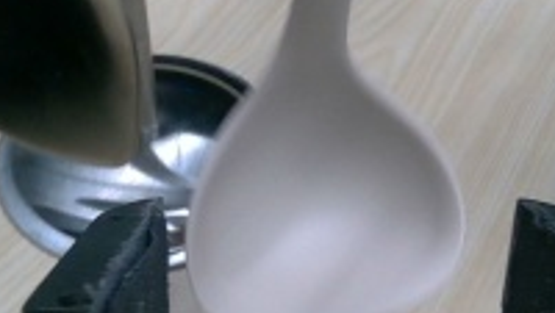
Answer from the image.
Looking at this photo, what's the depth of point (26, 245)?

27.3cm

How do the ladle bowl @ (328, 217) and point (159, 23) compare, which is closer to the camera?

the ladle bowl @ (328, 217)

Depth comparison between point (536, 62) and the dark-faced utensil @ (31, 40): which is farther?

point (536, 62)

Give the 3D distance separating the ladle bowl @ (328, 217) and the dark-faced utensil @ (31, 40).

10.4cm

